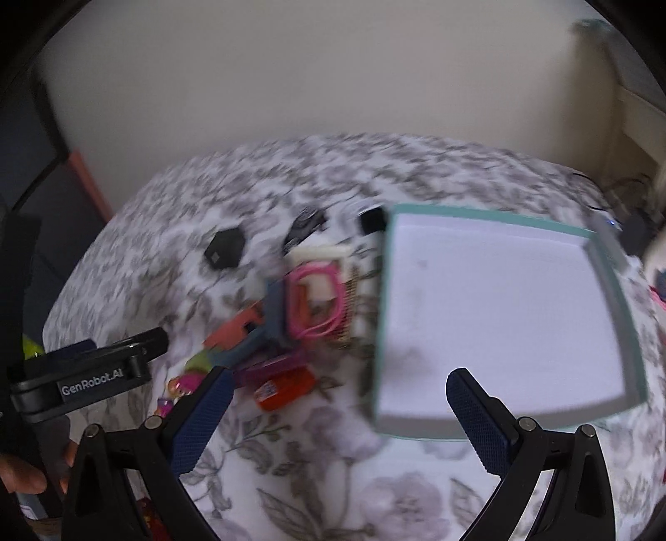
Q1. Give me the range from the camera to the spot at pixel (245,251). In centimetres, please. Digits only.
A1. 30.7

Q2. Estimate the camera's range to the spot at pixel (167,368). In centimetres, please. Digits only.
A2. 22.5

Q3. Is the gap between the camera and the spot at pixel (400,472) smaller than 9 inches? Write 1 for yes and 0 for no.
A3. 1

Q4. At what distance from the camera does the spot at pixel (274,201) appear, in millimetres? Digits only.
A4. 363

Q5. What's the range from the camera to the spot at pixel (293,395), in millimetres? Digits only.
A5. 185

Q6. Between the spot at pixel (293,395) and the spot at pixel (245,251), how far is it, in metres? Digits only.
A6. 0.197

